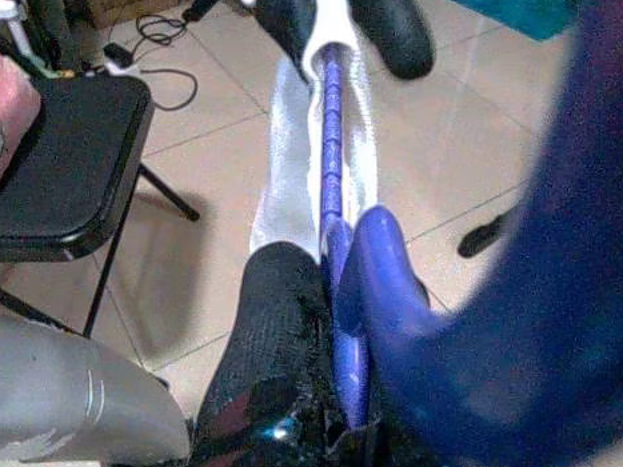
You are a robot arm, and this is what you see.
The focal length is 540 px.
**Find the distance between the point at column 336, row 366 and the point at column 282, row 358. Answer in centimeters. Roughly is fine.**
1 cm

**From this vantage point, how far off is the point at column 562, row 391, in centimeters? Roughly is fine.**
6 cm

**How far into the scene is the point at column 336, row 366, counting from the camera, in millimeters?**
72 mm

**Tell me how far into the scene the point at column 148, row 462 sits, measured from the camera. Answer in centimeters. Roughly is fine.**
51 cm

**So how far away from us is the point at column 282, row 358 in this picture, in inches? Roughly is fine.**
3 in

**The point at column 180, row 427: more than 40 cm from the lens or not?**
yes

